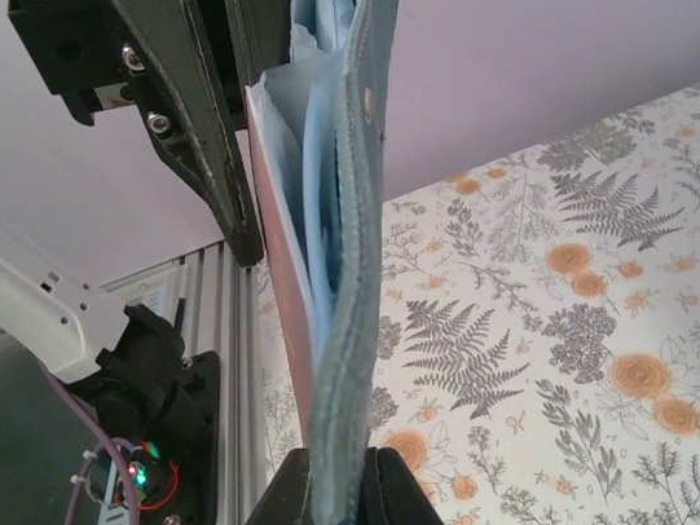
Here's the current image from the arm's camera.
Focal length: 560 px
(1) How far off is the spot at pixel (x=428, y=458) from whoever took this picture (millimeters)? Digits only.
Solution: 439
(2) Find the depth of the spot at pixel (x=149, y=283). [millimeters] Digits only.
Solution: 757
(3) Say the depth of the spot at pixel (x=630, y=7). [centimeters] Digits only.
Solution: 65.2
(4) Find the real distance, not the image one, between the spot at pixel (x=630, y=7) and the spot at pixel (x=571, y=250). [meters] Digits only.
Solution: 0.318
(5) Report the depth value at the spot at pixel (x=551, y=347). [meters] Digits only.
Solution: 0.478
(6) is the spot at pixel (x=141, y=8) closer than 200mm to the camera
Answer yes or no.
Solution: yes
